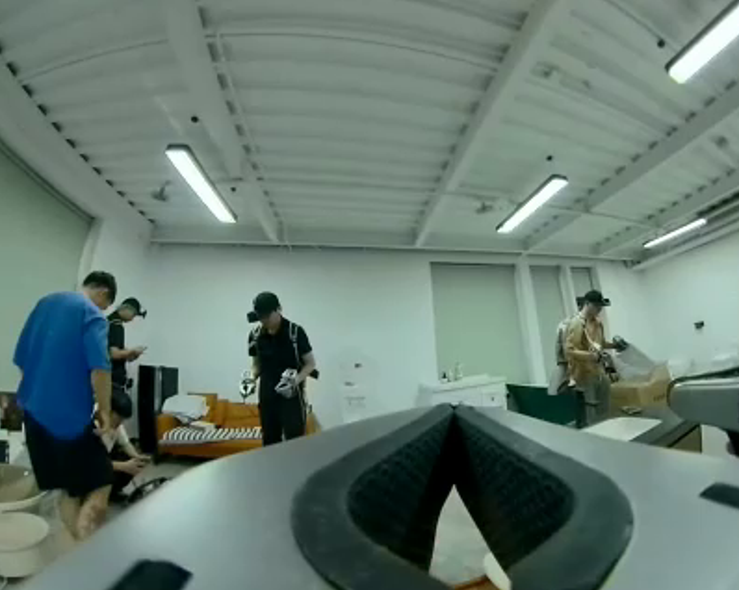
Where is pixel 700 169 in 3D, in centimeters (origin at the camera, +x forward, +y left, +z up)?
(157.2, -368.5, 143.0)

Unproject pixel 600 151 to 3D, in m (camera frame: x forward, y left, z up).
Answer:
(1.812, -2.074, 1.353)

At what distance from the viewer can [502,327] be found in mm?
3881

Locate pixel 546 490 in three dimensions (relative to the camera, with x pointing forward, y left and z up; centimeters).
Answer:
(5.5, -4.2, -5.3)

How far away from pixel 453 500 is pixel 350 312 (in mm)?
2439

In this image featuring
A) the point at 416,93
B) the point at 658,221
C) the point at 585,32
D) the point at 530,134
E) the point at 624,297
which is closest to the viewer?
the point at 585,32

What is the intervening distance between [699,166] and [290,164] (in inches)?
174.35

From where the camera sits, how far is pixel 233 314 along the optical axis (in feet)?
11.828

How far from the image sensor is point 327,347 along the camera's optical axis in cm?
358.5

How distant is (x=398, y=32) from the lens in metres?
1.207

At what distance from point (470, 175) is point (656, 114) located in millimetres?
1814

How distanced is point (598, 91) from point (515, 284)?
10.497ft

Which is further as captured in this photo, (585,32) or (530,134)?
(530,134)

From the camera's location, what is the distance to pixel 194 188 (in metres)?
2.160

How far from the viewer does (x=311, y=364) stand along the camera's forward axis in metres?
2.202

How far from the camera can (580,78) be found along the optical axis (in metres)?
1.210

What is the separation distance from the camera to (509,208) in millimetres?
3011

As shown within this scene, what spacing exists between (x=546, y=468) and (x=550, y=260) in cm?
510.4

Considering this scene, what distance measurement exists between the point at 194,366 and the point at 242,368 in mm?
648

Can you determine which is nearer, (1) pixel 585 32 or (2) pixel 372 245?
(1) pixel 585 32

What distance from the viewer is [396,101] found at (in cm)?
169.9

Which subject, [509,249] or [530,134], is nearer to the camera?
[530,134]

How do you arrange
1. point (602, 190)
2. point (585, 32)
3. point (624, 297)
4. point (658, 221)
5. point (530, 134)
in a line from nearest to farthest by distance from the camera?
point (585, 32), point (530, 134), point (602, 190), point (658, 221), point (624, 297)
